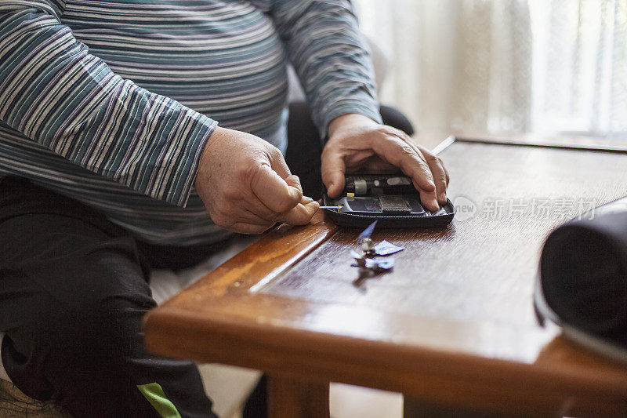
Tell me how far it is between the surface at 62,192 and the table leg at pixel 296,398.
49 cm

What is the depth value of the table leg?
105 cm

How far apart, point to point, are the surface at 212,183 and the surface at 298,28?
54 cm

